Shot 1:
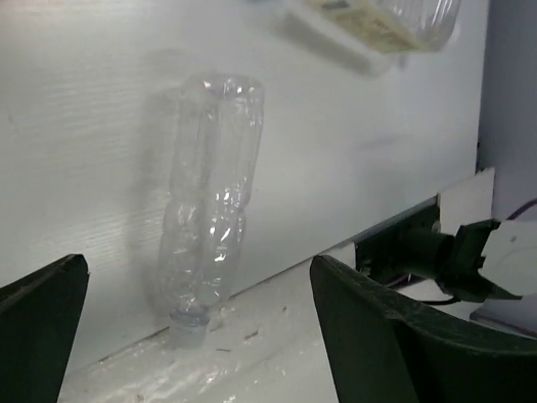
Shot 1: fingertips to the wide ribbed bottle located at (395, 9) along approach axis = 11 inches
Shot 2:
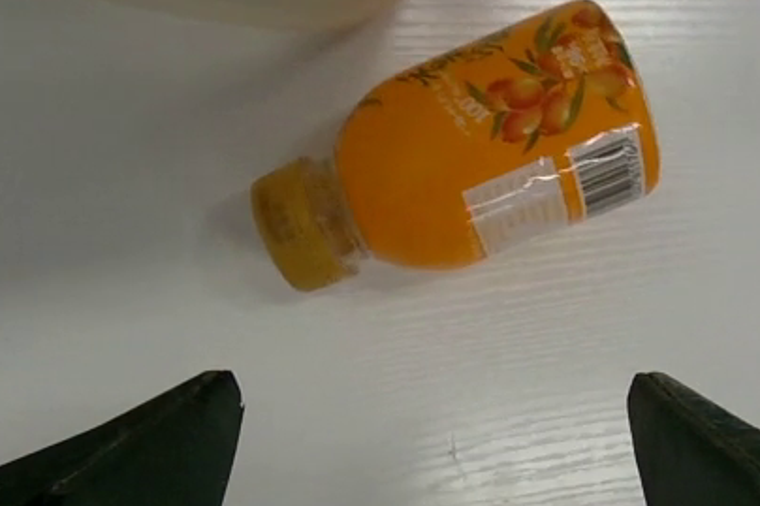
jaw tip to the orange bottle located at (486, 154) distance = 3 inches
